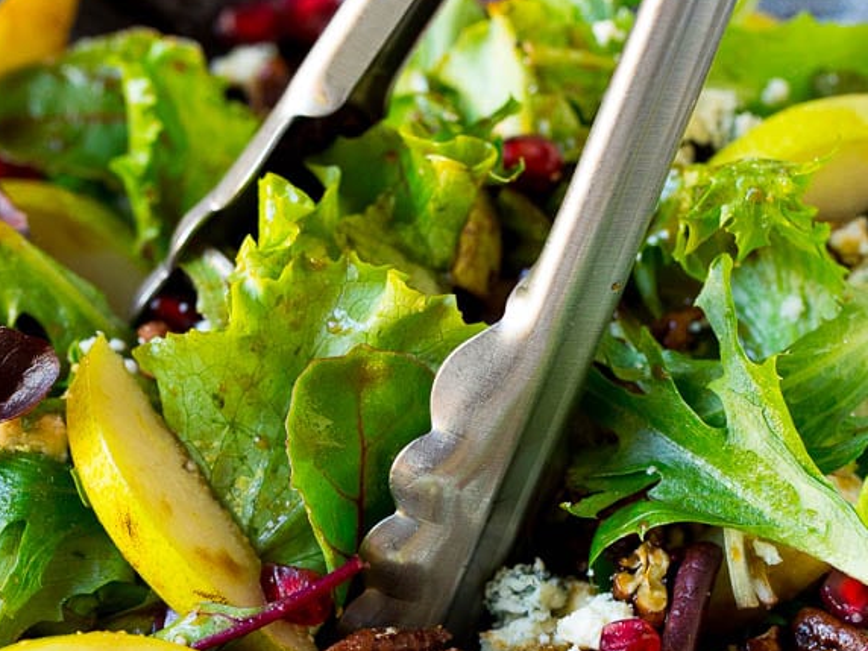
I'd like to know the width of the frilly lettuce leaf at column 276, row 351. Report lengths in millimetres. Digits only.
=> 57
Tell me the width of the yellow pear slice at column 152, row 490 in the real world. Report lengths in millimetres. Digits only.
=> 18
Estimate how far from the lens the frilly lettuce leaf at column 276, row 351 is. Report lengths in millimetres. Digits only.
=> 445
